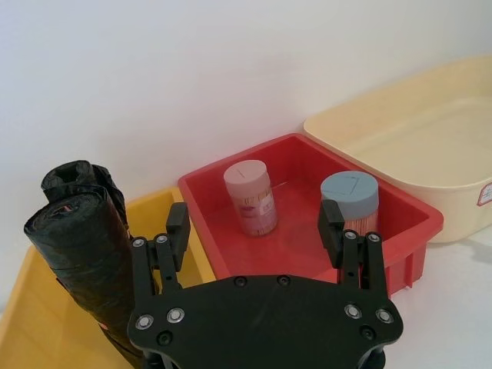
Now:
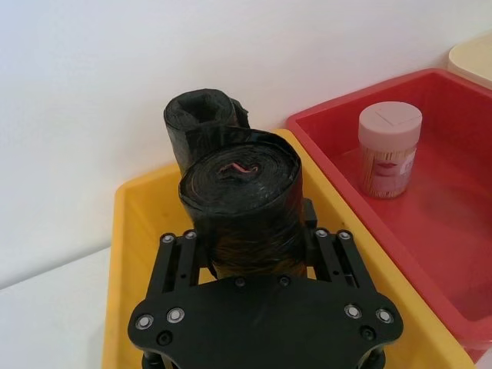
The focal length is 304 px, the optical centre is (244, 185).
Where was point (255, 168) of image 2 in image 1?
[76, 207]
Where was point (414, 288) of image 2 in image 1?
hidden
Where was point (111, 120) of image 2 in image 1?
[22, 187]
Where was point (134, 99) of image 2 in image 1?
[41, 170]
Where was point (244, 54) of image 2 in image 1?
[131, 132]
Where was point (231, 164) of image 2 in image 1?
[63, 207]
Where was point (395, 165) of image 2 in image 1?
[254, 208]
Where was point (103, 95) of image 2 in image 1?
[14, 168]
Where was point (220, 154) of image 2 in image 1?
[60, 202]
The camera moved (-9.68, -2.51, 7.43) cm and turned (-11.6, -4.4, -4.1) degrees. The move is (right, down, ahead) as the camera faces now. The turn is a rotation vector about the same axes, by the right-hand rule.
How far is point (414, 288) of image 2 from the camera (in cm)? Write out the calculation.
In image 1: hidden, so can't triangulate
Depth by eye ≈ 16.8 cm
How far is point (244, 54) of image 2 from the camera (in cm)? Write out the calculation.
In image 1: (131, 132)
Lens distortion: small
Without the rotation = (131, 132) rotated by (11.6, 4.4, 4.1) degrees = (157, 60)
Parallax in x = 157 - 244 = -87 px
Pixels from centre = 157 - 244 = -87 px
Depth = (focal length × move right - pixels from centre × move ahead) / parallax = (304 × (-9.68) - (-87) × 7.43) / (-87) = (-2942.72 - (-646.41)) / (-87) = -2296.31 / (-87) = 26.4 cm
